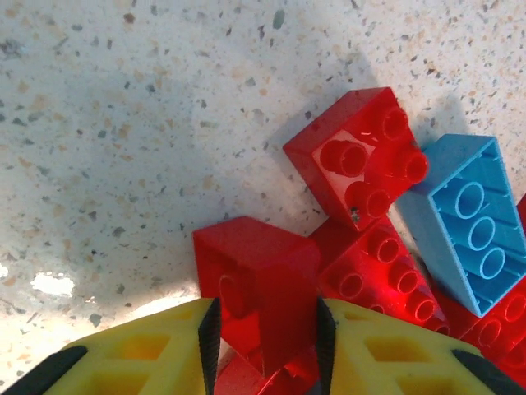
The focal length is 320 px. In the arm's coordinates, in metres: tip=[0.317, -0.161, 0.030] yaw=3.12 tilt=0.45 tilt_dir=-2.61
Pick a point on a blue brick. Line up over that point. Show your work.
Blue brick: pixel (461, 217)
Where the gripper would land: (267, 314)
Offset right in the image ≈ 0.069 m
Offset up in the image ≈ 0.022 m
Image right, in the arm's axes = (cos(yaw), sin(yaw)) = (cos(3.12), sin(3.12)) = (-1.000, 0.022)
Image up, in the arm's axes = (-sin(yaw), cos(yaw)) = (-0.022, -1.000)
Move = offset right * image right + offset up * image up = 0.069 * (-1.000, 0.022) + 0.022 * (-0.022, -1.000) = (-0.069, -0.020) m
Target = tip + move = (0.317, -0.161) + (-0.069, -0.020) = (0.248, -0.181) m
Distance to move = sqrt((-0.069)^2 + (-0.020)^2) = 0.072 m
Lined up before the move (within 0.02 m)? 0.072 >= 0.02, so no
